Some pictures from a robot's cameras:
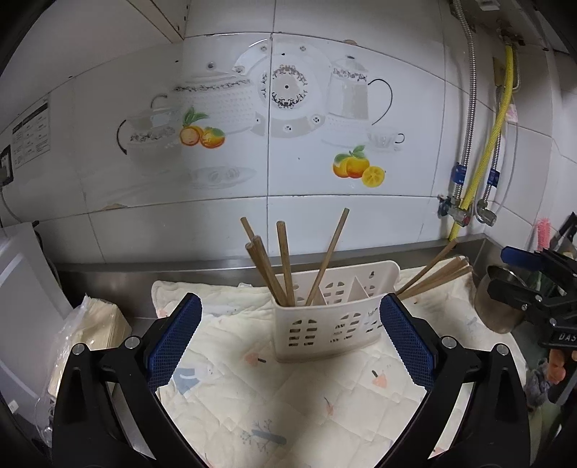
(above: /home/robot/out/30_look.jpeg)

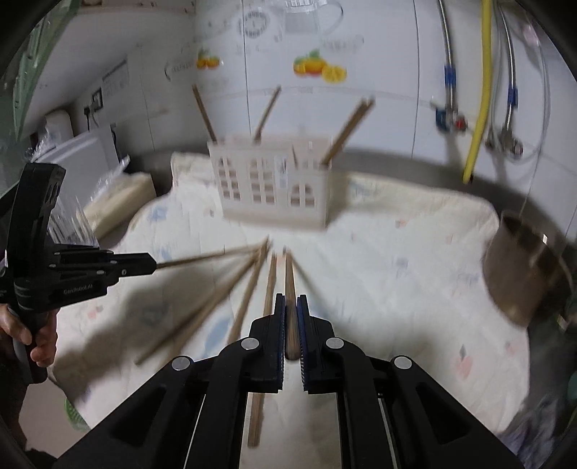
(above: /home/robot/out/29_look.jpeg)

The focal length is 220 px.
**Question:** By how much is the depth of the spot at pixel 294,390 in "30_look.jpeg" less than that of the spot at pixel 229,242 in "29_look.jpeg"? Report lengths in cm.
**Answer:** 7.7 centimeters

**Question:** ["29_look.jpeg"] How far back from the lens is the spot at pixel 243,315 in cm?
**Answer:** About 23.3 centimeters

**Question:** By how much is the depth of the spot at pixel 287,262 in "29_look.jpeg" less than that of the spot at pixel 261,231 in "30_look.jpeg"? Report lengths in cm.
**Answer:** 6.3 centimeters

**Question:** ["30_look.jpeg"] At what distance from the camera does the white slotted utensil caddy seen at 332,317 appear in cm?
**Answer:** About 26.1 centimeters

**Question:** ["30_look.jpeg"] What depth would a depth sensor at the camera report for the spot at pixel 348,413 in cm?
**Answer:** About 22.9 centimeters

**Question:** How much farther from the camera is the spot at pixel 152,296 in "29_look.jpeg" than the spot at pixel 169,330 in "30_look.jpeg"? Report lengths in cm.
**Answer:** 18.1 centimeters

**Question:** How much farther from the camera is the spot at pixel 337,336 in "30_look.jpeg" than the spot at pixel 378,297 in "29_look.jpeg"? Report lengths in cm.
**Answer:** 4.5 centimeters

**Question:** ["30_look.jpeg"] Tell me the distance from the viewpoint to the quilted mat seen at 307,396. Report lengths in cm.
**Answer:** About 25.8 centimeters

